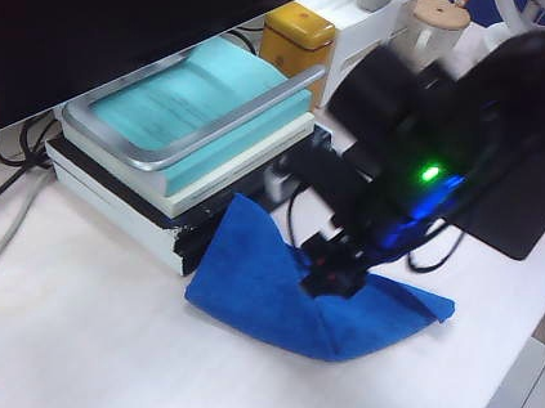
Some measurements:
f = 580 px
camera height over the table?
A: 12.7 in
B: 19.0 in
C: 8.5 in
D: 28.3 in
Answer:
B
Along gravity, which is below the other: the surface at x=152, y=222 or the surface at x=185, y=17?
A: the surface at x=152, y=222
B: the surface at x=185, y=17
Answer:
A
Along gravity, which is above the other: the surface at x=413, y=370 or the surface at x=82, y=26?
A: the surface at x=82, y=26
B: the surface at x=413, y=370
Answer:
A
